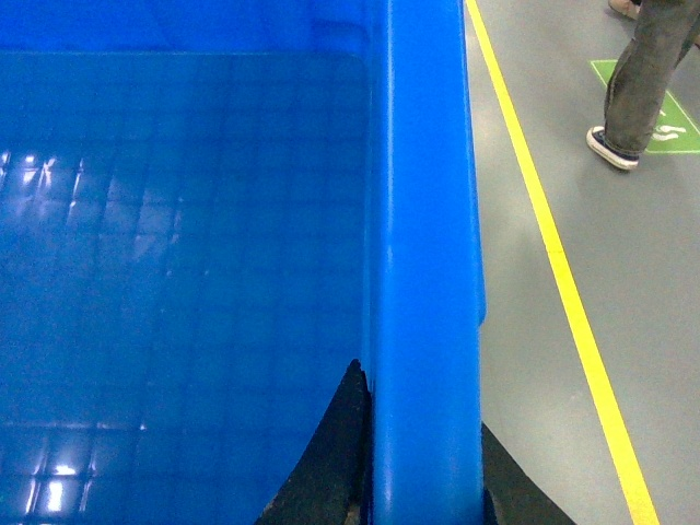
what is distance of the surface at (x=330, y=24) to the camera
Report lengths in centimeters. The surface at (x=330, y=24) sits about 25.1cm away.
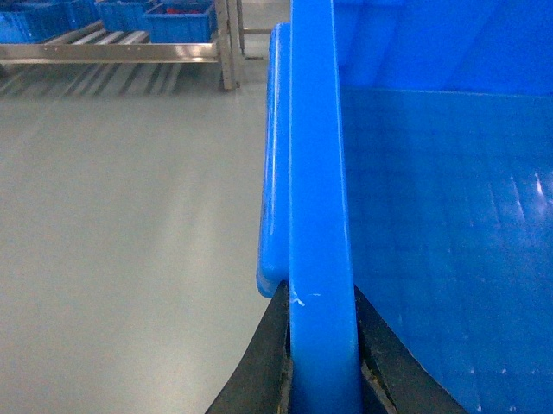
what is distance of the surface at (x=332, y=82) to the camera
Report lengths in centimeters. The surface at (x=332, y=82) sits about 10.6cm away.
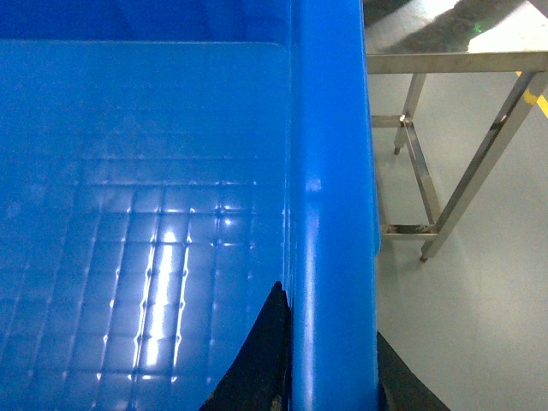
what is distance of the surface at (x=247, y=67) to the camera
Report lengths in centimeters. The surface at (x=247, y=67) sits about 27.4cm away.
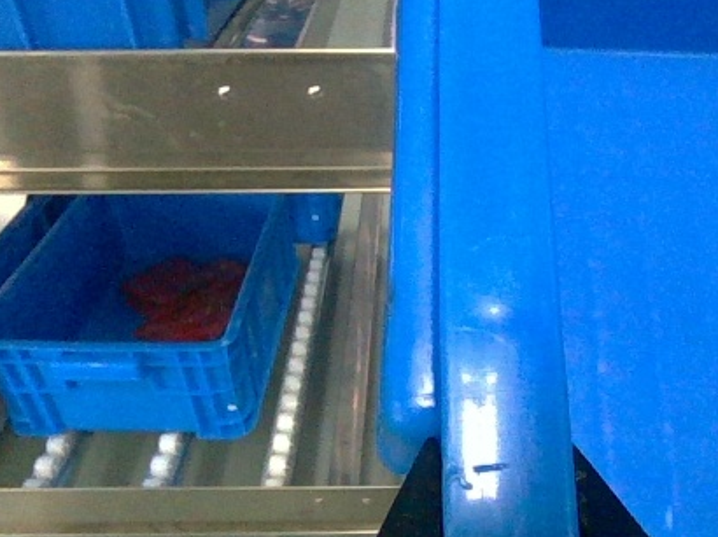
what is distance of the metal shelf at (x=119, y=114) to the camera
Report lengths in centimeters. The metal shelf at (x=119, y=114) sits about 47.0cm away.
